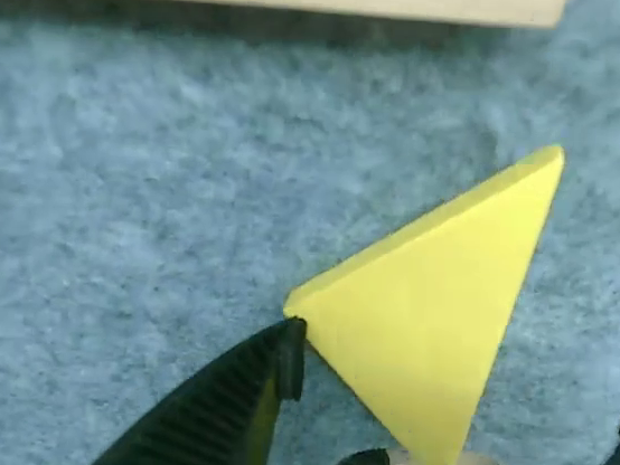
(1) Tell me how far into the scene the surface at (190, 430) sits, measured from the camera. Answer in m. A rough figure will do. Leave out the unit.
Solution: 0.09
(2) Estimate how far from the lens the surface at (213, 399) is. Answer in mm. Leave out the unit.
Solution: 94
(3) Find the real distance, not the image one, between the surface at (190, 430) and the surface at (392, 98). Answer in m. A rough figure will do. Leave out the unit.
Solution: 0.07
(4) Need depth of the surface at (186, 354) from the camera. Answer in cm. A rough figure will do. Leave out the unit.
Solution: 13
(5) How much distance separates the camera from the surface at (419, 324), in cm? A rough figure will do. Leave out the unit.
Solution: 10
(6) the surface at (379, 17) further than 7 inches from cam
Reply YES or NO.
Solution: NO.
